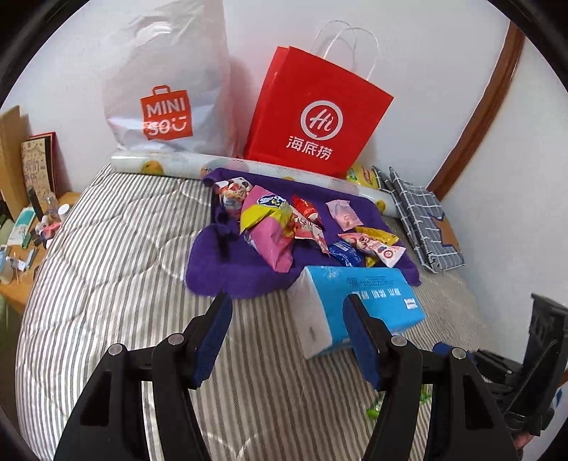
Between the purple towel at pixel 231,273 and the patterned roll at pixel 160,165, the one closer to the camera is the purple towel.
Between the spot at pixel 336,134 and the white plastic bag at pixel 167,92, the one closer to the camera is the white plastic bag at pixel 167,92.
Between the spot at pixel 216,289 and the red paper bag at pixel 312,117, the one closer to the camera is the spot at pixel 216,289.
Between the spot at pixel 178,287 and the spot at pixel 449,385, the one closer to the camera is the spot at pixel 449,385.
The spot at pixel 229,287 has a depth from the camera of 0.218m.
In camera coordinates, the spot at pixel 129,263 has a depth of 0.204m.
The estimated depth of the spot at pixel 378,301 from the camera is 0.217m.
